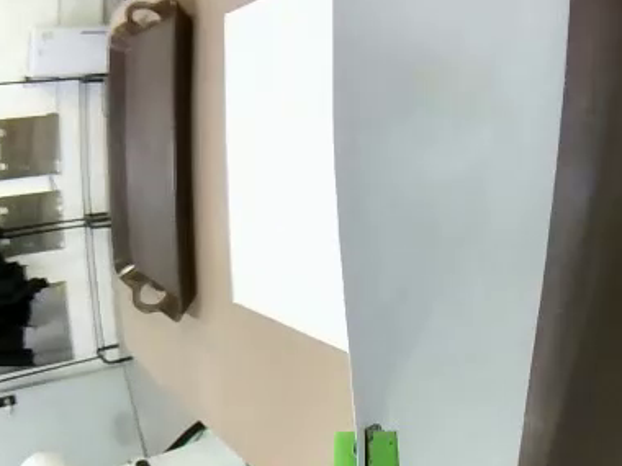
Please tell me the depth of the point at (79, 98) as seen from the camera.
approximately 372.1 centimeters
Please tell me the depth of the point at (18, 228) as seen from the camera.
approximately 367.3 centimeters
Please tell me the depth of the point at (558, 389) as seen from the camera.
approximately 29.1 centimeters
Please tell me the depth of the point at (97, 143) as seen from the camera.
approximately 384.1 centimeters
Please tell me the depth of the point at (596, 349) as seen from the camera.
approximately 27.0 centimeters
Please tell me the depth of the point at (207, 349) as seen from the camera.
approximately 70.3 centimeters
